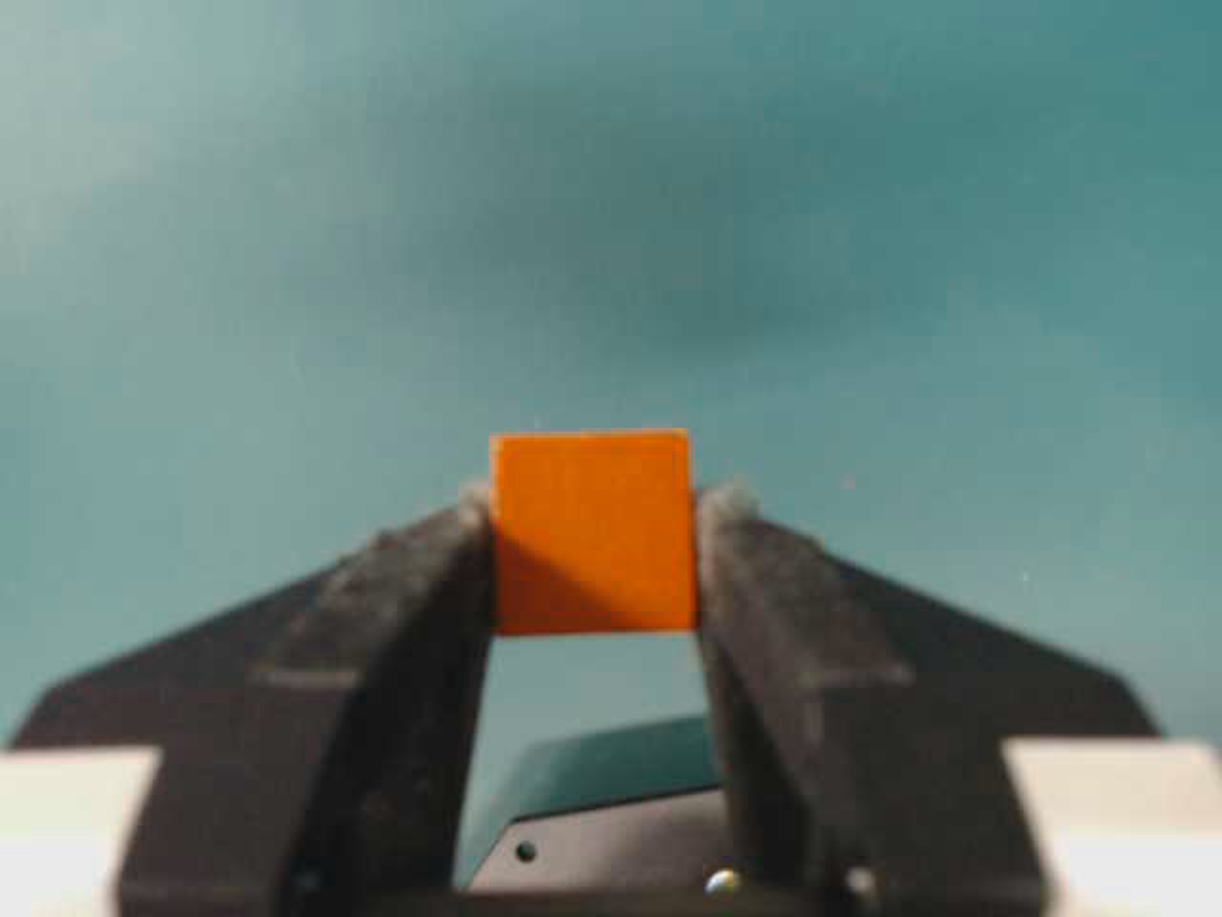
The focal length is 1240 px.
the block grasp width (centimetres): 2.3
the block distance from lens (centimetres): 14.6
